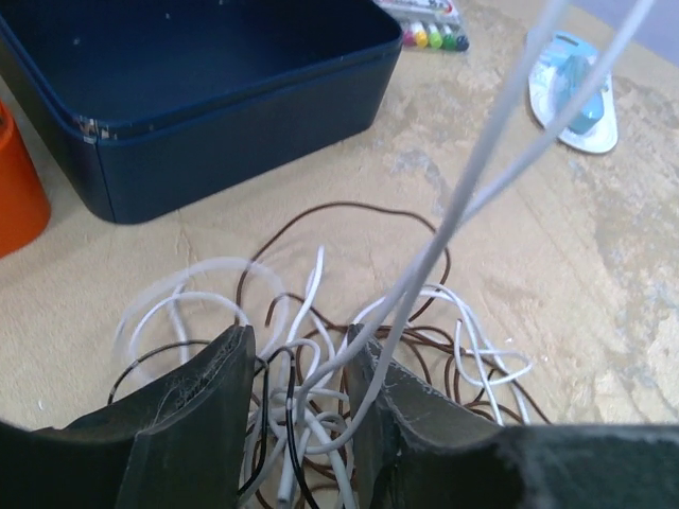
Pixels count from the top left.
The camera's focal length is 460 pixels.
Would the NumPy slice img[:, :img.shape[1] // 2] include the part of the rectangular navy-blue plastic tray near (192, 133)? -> yes
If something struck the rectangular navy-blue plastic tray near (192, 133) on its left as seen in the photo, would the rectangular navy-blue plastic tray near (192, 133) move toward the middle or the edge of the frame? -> the middle
